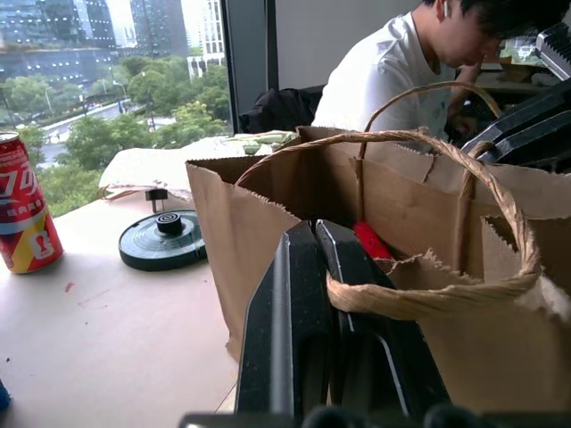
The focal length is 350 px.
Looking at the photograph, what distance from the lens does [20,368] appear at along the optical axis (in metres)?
0.29

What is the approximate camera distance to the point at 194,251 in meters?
0.42

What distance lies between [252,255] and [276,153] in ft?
0.42

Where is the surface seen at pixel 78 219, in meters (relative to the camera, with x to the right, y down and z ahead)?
(-0.321, 0.004, 0.538)

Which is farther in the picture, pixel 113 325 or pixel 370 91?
pixel 370 91

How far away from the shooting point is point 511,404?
0.360ft

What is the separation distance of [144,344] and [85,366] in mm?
48

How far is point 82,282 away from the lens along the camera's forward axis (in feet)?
1.31

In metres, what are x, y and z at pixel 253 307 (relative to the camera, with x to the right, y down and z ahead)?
(-0.006, 0.017, 0.065)

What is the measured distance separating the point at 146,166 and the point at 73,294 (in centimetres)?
29.2

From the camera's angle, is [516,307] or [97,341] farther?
[97,341]

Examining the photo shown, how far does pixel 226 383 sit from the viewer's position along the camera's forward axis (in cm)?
26.6

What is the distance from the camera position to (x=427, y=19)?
2.636 feet

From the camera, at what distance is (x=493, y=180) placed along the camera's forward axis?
4.77 inches

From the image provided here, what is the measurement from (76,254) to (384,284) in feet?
1.59

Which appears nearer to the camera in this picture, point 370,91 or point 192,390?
point 192,390

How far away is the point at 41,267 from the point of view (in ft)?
1.41
